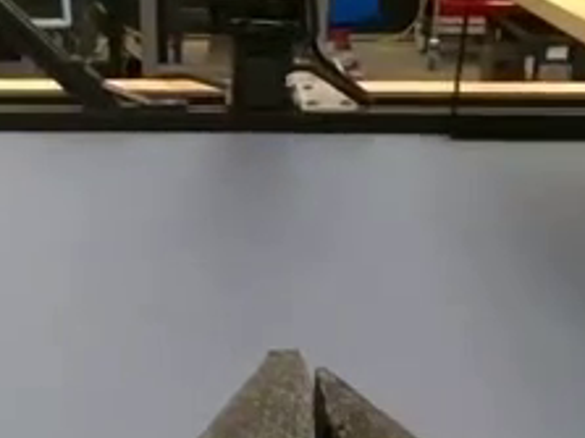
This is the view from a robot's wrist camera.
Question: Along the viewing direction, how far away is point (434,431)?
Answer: Looking through the camera, point (434,431) is about 0.36 metres away.

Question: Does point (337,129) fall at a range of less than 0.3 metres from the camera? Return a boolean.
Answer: False

